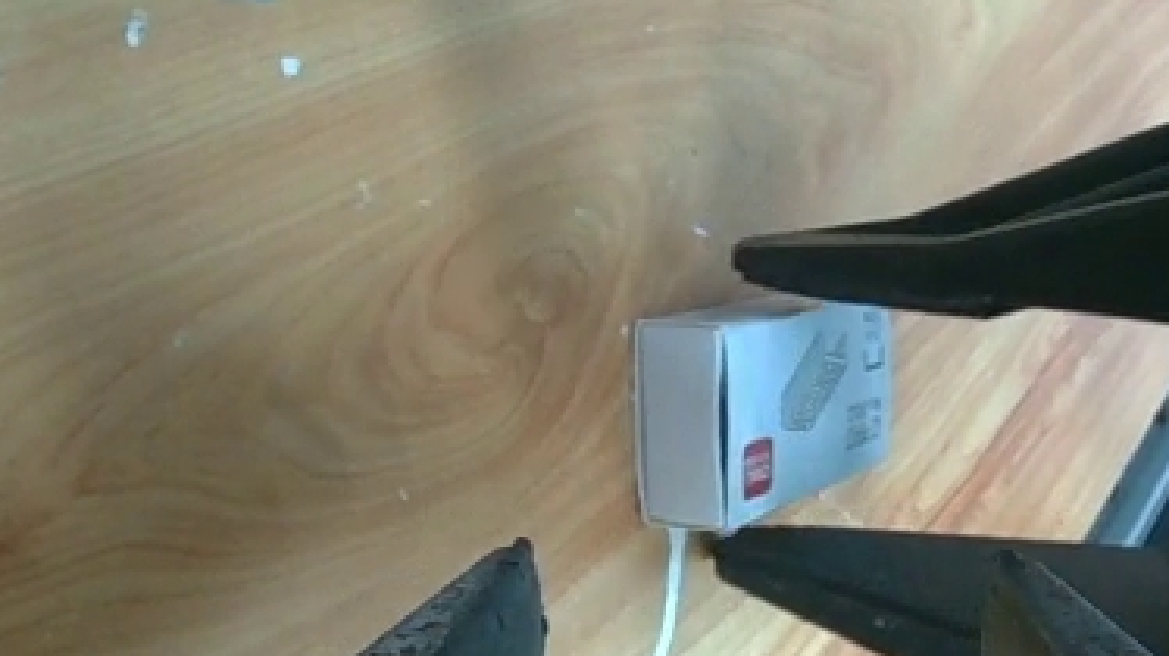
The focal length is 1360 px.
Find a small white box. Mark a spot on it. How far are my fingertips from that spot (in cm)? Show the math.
Where the fingertips would meet: at (761, 583), depth ≈ 14.9 cm
Small white box: at (764, 388), depth ≈ 19.9 cm
Ahead = object depth - fingertip depth = 19.9 - 14.9 = 5.0 cm
Right of the fingertips ≈ 0.0 cm
Down from the fingertips ≈ -2.3 cm
Distance = sqrt(ahead^2 + right^2 + down^2) = sqrt(5.0^2 + 0.0^2 + (-2.3)^2) = 5.5 cm
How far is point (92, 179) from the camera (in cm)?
12.0
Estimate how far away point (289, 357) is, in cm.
14.2
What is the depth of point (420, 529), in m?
0.161
